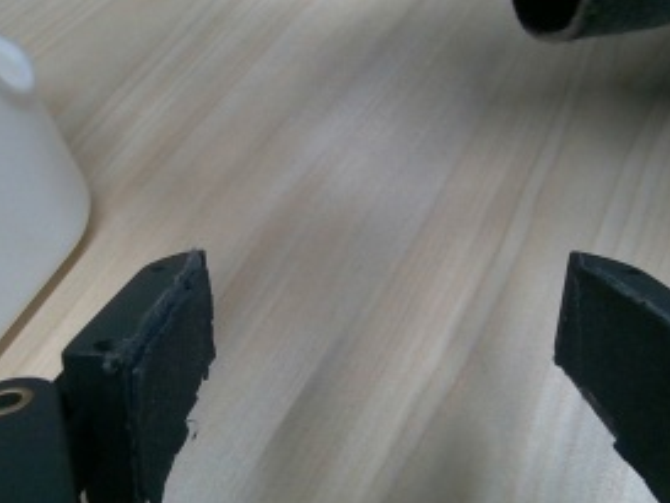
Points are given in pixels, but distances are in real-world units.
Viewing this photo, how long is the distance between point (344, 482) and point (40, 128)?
119mm

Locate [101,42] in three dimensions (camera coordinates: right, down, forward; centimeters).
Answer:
(-8.9, -8.0, 20.4)

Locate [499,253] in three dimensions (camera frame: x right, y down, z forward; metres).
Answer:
(0.047, 0.001, 0.151)

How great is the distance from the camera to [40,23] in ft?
0.695

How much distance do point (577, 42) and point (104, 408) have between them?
0.644 ft

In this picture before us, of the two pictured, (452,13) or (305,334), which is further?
(452,13)

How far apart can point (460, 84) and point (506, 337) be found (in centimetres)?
9.2

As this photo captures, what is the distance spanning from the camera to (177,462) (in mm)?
128

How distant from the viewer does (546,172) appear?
165 mm

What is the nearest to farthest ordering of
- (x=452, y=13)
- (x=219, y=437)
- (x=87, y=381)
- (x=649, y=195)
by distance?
(x=87, y=381) → (x=219, y=437) → (x=649, y=195) → (x=452, y=13)

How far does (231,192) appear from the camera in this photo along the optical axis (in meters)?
0.166

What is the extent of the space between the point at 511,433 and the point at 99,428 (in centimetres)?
9.7

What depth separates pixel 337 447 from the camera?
128 mm

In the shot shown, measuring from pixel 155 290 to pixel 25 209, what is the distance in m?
0.079

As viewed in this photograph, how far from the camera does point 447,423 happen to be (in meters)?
0.129

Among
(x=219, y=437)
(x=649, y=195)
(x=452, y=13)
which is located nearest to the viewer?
(x=219, y=437)

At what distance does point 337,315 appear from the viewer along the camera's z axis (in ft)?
0.475

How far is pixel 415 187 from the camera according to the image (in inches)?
6.46

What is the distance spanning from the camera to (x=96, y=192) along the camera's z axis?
0.555 feet

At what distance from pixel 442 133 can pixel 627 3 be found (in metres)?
0.062

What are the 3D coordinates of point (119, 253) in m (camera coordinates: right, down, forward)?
(-0.064, 0.001, 0.158)

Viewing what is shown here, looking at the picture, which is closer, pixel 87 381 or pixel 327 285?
pixel 87 381

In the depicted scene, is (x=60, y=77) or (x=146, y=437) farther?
(x=60, y=77)
